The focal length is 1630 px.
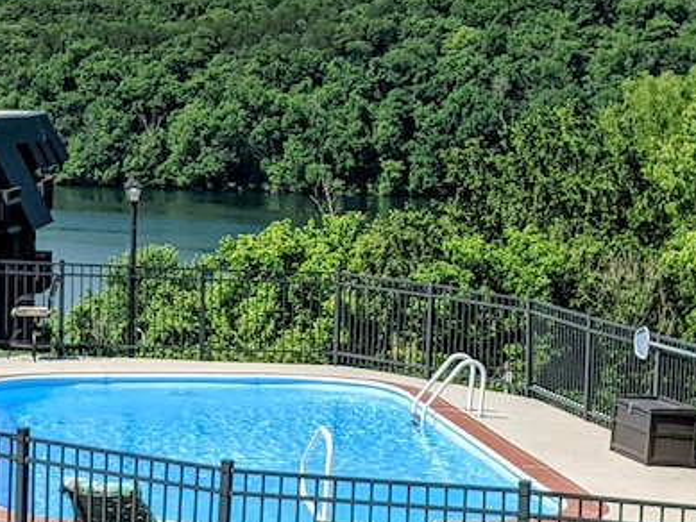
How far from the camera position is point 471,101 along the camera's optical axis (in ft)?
262

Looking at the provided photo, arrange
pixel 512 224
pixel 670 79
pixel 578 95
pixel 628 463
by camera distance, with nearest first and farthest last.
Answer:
pixel 628 463 → pixel 512 224 → pixel 670 79 → pixel 578 95

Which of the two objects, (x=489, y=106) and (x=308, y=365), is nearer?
(x=308, y=365)

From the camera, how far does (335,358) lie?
23121 mm

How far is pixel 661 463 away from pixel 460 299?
4.75 m

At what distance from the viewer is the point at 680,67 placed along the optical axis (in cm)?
7378

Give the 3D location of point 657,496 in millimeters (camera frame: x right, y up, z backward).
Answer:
(3009, -2287, -15810)

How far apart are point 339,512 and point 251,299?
12.2 m

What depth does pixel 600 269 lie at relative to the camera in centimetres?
3054

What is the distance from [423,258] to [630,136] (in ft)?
78.4

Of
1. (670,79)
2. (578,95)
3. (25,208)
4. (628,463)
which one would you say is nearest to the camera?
(628,463)

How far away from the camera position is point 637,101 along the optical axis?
6088 cm

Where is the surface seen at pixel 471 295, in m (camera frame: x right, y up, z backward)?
(1.79, -0.51, -23.63)

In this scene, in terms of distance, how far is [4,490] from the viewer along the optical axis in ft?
55.3

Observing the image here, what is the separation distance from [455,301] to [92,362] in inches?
206

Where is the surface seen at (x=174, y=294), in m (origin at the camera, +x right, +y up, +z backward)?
(-3.24, -0.62, -30.35)

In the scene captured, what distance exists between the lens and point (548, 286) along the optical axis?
2698 centimetres

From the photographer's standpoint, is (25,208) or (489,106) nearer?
(25,208)

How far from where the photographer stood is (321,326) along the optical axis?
84.7ft

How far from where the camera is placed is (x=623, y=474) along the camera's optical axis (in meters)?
16.7

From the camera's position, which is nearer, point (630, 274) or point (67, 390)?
point (67, 390)

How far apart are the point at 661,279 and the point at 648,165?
11.2m

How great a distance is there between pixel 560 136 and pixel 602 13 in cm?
3930
